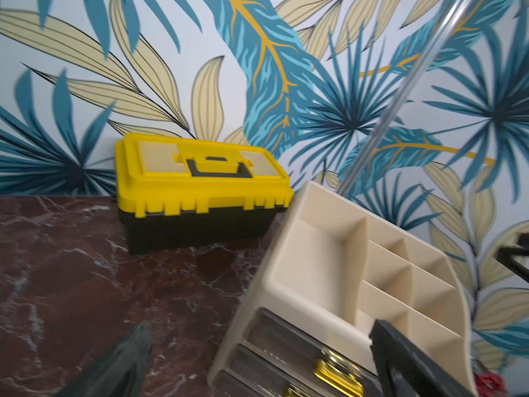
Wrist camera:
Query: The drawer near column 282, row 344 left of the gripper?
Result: no
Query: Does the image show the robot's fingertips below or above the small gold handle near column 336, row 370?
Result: above
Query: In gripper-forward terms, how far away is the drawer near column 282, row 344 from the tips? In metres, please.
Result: 0.076 metres
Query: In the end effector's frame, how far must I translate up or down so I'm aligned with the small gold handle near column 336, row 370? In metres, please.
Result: down by 0.139 metres
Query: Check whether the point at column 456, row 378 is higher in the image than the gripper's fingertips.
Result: no
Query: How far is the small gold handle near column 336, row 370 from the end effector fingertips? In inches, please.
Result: 6.6 inches
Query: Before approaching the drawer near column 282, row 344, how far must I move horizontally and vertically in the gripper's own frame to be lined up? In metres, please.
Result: right by 0.021 metres; down by 0.127 metres
